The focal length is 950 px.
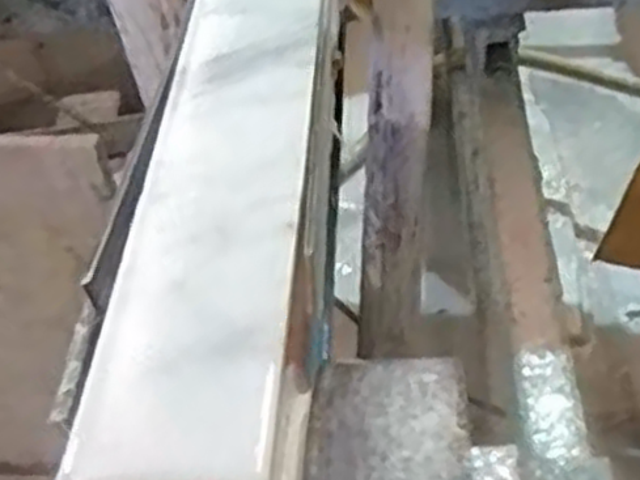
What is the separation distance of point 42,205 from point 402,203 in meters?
0.353

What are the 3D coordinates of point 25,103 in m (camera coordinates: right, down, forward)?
(-0.532, -0.247, 1.733)

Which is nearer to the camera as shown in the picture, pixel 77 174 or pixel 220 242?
pixel 220 242

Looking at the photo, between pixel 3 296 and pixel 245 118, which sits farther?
pixel 3 296

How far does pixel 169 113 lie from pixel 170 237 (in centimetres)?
11.5

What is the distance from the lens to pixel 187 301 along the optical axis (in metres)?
0.520

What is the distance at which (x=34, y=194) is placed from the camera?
0.933 m

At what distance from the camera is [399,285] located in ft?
3.035

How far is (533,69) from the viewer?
1.741 meters

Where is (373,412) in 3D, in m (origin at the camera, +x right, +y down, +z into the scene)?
(0.028, 0.089, 0.496)

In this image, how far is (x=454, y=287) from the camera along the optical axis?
155.8 centimetres

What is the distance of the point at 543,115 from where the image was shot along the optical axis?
5.694ft

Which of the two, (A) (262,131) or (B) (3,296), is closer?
(A) (262,131)

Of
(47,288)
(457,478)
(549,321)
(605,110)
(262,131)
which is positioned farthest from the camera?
(605,110)

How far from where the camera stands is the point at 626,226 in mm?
1102

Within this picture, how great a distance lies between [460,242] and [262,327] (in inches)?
42.47

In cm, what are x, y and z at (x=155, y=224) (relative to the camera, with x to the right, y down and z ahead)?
(-9.7, -1.0, 56.6)

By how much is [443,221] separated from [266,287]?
1.056 m

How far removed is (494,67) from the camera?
3.531ft

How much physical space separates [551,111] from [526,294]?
965mm

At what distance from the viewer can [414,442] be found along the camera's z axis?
0.476 m

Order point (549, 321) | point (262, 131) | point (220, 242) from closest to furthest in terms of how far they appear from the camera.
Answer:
1. point (220, 242)
2. point (262, 131)
3. point (549, 321)

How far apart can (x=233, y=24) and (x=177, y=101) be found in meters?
0.096
